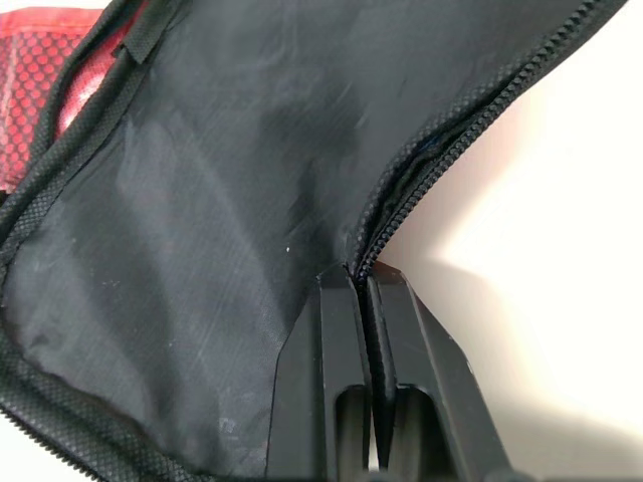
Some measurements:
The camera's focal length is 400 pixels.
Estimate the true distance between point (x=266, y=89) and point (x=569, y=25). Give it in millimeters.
About 73 millimeters.

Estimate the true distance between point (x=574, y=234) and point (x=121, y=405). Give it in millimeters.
About 123 millimeters.

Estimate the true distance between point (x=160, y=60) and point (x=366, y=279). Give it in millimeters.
About 105 millimeters.

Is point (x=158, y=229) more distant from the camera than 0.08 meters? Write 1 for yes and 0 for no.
1

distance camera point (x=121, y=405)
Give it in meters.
About 0.11 meters.

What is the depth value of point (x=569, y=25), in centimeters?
About 7 centimeters.

